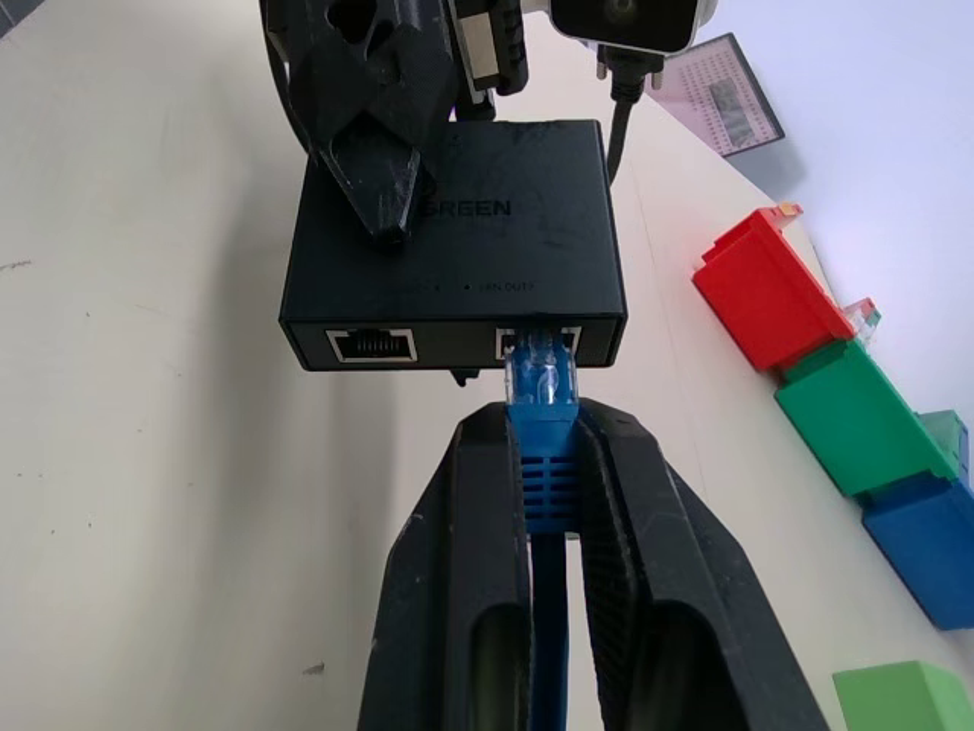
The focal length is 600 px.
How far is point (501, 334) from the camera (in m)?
0.105
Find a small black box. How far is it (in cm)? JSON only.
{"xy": [512, 250], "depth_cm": 11.1}
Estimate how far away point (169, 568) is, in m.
0.156
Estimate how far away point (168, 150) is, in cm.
23.0
